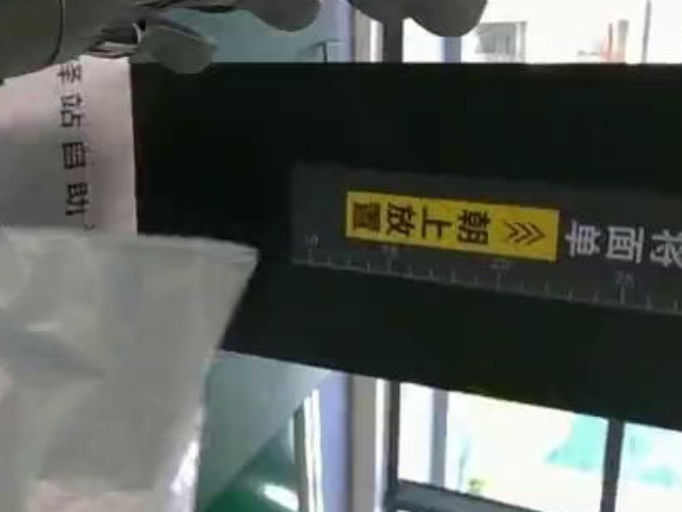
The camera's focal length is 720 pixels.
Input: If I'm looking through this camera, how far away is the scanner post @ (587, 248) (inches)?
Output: 11.1 inches
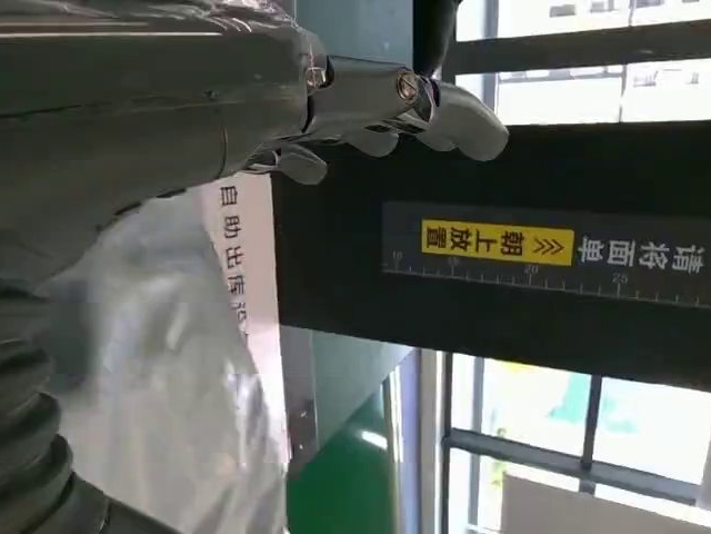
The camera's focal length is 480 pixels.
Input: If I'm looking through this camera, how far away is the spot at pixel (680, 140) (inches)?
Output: 8.6 inches
